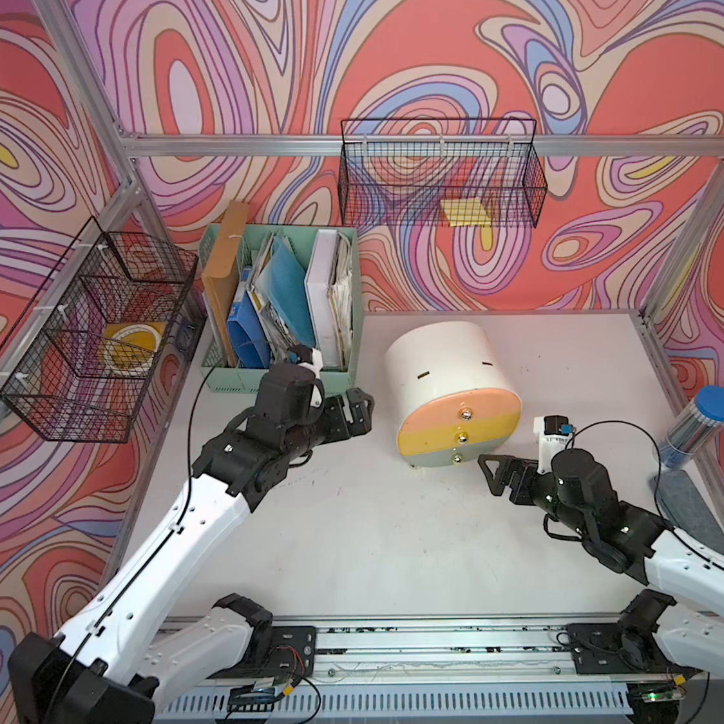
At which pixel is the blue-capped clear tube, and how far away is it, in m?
(711, 408), 0.809 m
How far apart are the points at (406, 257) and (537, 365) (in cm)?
40.8
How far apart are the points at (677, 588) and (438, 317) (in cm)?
83.1
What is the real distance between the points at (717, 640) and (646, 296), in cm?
86.7
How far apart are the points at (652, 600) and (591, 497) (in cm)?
20.9
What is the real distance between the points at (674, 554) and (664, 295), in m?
0.828
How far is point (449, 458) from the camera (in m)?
0.913
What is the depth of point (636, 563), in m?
0.569
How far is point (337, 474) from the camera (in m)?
0.946
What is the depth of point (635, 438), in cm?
72.3
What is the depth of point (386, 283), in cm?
119.9
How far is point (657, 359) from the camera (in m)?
1.168
